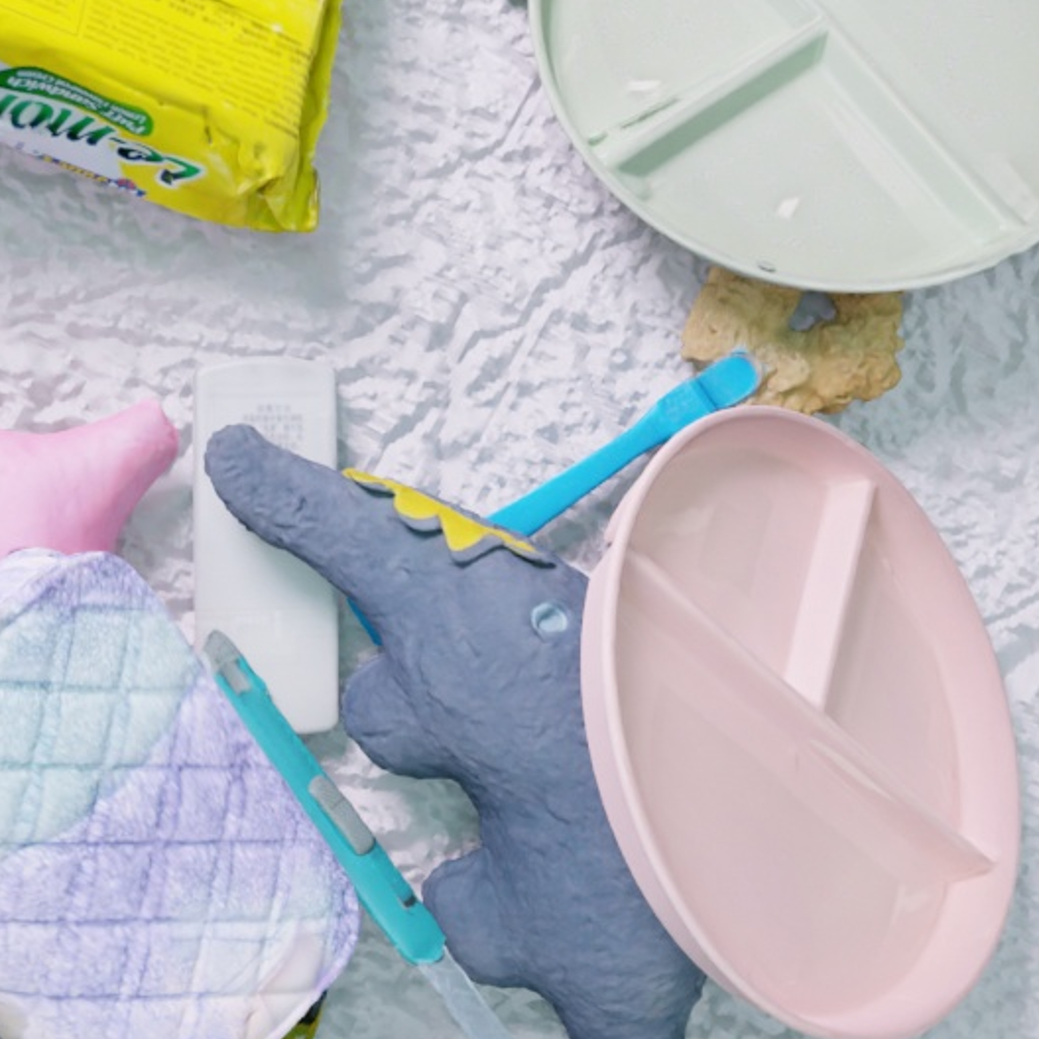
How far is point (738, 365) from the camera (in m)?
0.683
